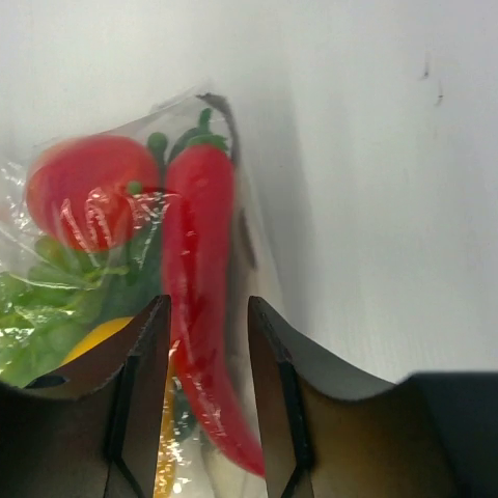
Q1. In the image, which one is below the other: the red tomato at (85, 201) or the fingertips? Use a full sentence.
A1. In the image, the fingertips are below the red tomato at (85, 201).

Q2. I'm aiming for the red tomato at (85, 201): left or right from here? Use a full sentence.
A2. To bring the tool in line with the red tomato at (85, 201), nudge it left.

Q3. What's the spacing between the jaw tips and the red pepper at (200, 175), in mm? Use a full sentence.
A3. Right now, the red pepper at (200, 175) is 56 millimeters from the gripper tips.

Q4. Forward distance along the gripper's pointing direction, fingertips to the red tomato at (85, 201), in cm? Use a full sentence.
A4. The axial distance from the jaws to the red tomato at (85, 201) is 5.7 centimeters.

